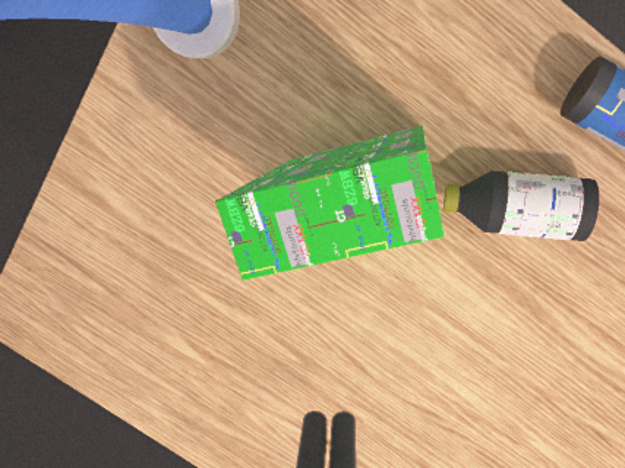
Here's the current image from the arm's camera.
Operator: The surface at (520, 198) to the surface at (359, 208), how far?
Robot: approximately 0.220 m
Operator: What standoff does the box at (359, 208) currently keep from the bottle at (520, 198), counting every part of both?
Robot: approximately 0.011 m
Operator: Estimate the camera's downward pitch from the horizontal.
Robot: approximately 71°
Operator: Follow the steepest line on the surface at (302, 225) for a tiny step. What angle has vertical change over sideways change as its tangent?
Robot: approximately 0°
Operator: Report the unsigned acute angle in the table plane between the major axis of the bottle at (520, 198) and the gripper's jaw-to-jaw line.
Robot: approximately 3°
